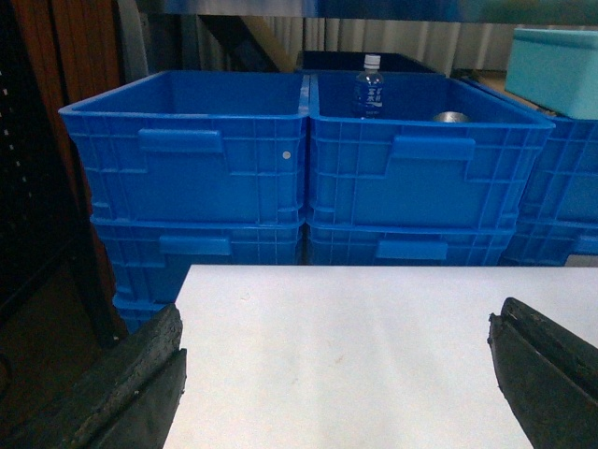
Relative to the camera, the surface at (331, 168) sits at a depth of 511 mm.
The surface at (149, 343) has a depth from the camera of 84 mm.
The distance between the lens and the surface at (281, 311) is 477 mm.
